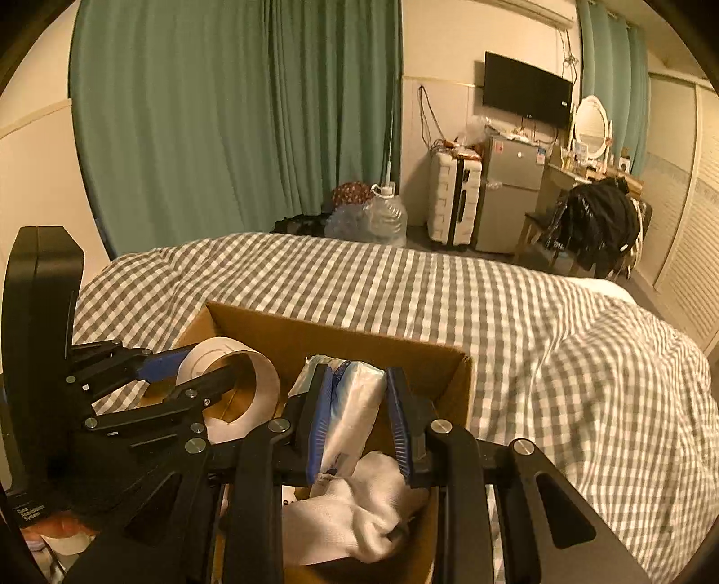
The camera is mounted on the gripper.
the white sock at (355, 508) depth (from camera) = 14 cm.
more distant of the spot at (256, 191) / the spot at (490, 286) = The spot at (256, 191).
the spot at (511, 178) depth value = 142 cm.
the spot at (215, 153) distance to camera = 111 cm.
